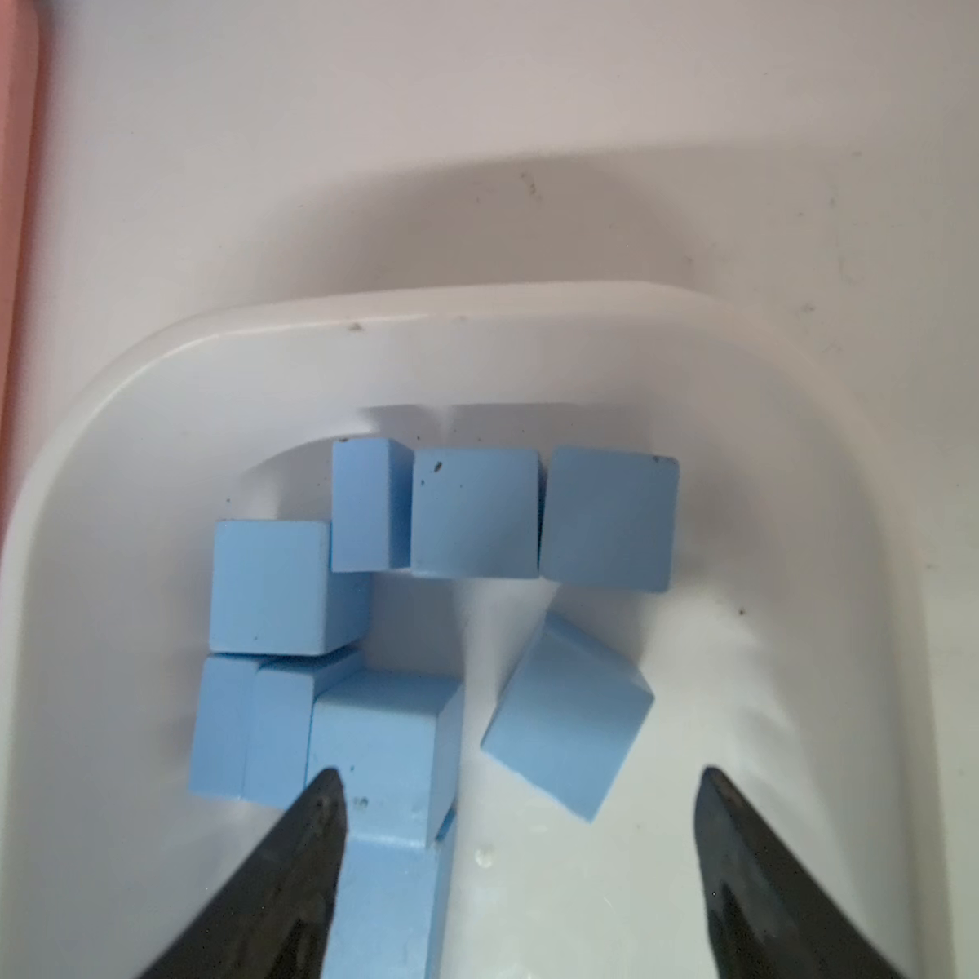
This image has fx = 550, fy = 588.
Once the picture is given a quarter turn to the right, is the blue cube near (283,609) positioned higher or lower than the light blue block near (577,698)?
higher
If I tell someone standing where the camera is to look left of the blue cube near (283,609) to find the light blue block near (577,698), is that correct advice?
no
